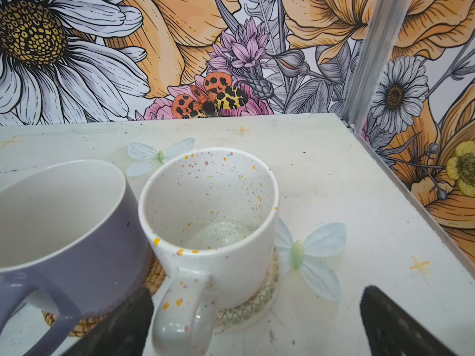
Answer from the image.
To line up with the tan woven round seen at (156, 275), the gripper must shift left.
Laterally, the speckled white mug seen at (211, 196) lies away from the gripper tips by 4.4 cm to the left.
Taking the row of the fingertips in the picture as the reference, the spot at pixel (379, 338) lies below it.
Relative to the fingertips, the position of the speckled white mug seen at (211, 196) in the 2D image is higher.
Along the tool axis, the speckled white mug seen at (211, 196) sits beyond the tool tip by 10.4 cm.
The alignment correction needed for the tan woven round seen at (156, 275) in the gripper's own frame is 9.5 cm to the left and 7.8 cm down.
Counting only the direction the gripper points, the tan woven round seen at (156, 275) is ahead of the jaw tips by 7.4 cm.
